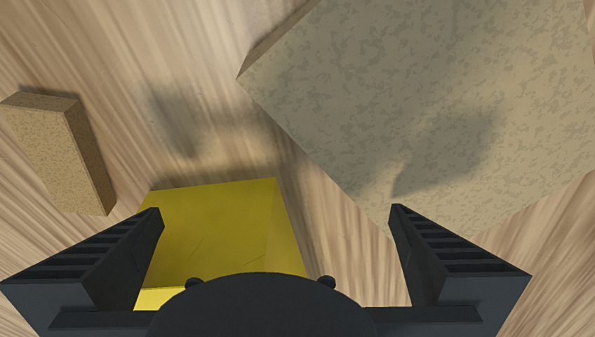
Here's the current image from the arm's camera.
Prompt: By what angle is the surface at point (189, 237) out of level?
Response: Around 90°.

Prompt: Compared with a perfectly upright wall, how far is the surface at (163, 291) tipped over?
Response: Around 88°.

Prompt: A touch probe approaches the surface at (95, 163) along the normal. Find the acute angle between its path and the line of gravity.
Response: Around 90°.

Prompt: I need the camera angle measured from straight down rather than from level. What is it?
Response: Around 41°.

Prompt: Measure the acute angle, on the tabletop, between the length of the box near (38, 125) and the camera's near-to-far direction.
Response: Around 6°.

